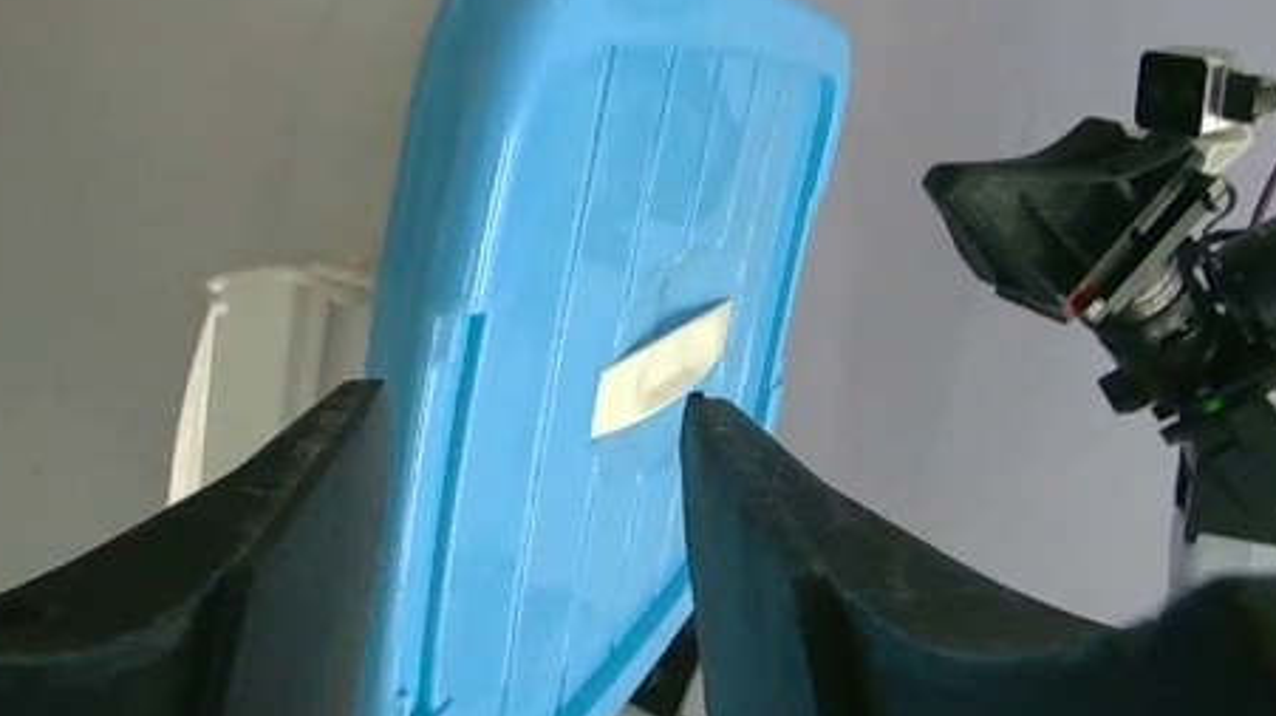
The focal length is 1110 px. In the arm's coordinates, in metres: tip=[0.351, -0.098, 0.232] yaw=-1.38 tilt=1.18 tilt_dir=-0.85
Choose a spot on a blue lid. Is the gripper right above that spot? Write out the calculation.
Blue lid: at (623, 114)
Going straight down, the gripper lands: left of the picture
Gap right in the picture ≈ 0.117 m
Gap up in the picture ≈ 0.009 m
Picture right, in the arm's axes = (cos(yaw), sin(yaw)) = (cos(-1.38), sin(-1.38)) = (0.190, -0.982)
Picture up, in the arm's axes = (-sin(yaw), cos(yaw)) = (0.982, 0.190)
Move = gap right × picture right + gap up × picture up = 0.117 × (0.190, -0.982) + 0.009 × (0.982, 0.190) = (0.031, -0.113) m
Goal = tip + move = (0.351, -0.098) + (0.031, -0.113) = (0.382, -0.211) m
Distance to move = √(0.031² + (-0.113)²) = 0.117 m
Lined up (within 0.02 m)? 0.117 ≥ 0.02, so no
